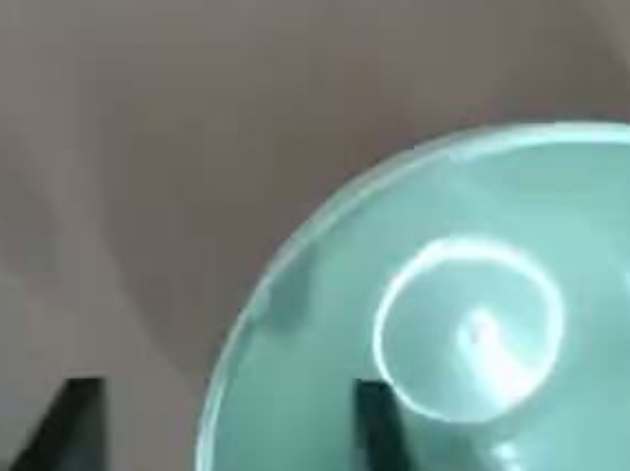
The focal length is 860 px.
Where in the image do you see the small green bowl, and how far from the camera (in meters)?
(624, 329), 0.184 meters

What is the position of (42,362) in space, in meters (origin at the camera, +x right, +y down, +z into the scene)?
(-0.062, 0.028, 0.194)

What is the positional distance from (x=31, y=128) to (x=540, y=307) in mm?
114

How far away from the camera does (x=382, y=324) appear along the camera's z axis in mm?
182

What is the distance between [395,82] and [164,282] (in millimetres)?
67

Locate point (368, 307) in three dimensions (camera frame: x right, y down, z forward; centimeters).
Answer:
(1.1, 1.4, 17.9)

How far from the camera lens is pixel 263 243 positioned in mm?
190

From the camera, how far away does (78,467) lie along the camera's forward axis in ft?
0.439

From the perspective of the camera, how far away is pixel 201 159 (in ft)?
0.602

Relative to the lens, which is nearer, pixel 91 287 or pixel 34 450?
pixel 34 450

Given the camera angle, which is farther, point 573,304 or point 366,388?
point 573,304

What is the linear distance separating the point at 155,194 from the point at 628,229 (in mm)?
98

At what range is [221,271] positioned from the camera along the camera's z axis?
0.192 meters

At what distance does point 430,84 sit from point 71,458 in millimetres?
105

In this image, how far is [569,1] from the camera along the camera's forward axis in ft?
0.593

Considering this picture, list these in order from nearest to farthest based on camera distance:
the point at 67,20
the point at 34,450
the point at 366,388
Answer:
the point at 34,450, the point at 366,388, the point at 67,20

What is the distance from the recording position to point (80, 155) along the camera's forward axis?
18.1 centimetres

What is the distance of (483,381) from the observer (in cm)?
19.0
